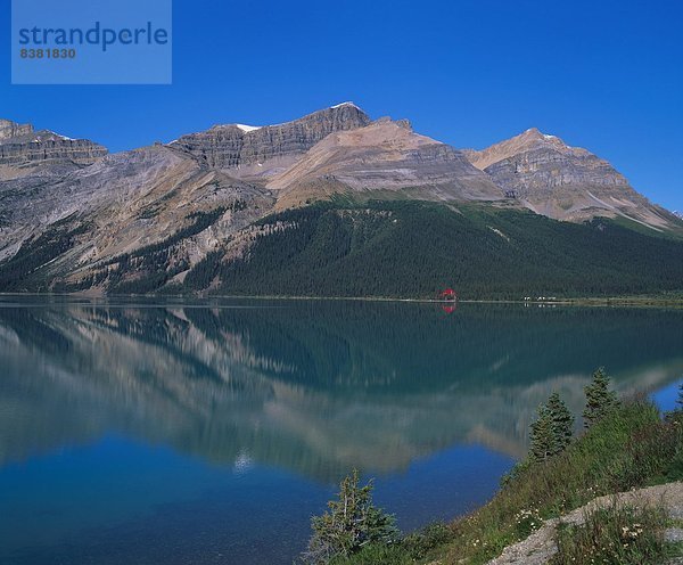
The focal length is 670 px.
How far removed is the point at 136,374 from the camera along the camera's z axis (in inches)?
2958

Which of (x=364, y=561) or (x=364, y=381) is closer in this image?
(x=364, y=561)

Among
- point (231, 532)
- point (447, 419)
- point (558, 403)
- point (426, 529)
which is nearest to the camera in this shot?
point (426, 529)

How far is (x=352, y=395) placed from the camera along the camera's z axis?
2576 inches

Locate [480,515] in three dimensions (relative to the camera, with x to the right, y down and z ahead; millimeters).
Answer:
(4223, 7051, 20438)

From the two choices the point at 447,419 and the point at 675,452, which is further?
the point at 447,419

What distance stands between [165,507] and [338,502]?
1313 centimetres

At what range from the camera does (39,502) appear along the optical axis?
3222 centimetres

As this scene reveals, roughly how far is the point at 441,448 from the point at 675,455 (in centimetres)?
3071

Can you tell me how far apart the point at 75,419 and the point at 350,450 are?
2267cm

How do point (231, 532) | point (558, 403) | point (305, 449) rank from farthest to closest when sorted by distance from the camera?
point (305, 449)
point (558, 403)
point (231, 532)

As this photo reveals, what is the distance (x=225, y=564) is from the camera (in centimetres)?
2528

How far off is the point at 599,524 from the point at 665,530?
1.12 metres

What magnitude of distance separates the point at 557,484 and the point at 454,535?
3.42 m

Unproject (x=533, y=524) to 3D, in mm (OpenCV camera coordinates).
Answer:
(4195, 5290, 14758)

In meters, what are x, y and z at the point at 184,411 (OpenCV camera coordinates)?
(-13.37, 11.03, 57.62)

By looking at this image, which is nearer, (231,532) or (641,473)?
(641,473)

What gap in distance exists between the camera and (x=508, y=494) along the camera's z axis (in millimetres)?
21922

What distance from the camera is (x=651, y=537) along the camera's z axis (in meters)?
11.0

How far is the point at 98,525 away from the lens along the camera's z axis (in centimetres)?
2925

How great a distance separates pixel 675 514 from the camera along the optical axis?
1249 cm

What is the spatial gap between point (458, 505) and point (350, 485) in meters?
11.6

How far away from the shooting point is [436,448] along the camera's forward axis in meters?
45.3
